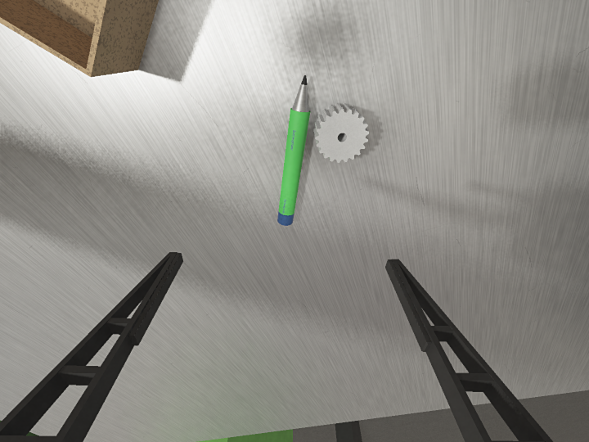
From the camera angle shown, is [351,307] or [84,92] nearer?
[84,92]

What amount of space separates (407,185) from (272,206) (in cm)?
12.2

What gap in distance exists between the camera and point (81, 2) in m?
0.156

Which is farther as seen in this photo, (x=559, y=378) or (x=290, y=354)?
(x=559, y=378)

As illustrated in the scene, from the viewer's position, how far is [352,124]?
175 mm

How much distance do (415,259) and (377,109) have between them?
0.165 meters

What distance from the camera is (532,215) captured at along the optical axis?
0.799 feet

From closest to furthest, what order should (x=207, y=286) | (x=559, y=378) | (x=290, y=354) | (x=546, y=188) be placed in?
(x=546, y=188) < (x=207, y=286) < (x=290, y=354) < (x=559, y=378)

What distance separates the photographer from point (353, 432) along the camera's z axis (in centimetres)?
195.0

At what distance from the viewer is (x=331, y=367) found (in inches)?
15.88

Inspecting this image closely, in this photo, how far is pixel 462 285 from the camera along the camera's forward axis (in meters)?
0.297

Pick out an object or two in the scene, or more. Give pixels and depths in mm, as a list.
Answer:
- gear (337, 126): 176 mm
- marker (294, 155): 197 mm

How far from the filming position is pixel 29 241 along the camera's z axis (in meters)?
0.264

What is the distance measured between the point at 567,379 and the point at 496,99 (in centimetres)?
51.4

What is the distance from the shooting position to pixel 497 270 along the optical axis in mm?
284

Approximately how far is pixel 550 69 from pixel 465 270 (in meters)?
0.192

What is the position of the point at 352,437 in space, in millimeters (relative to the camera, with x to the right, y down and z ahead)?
(423, 1588, 1887)

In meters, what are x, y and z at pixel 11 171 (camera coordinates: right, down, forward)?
(-0.243, -0.043, 0.221)
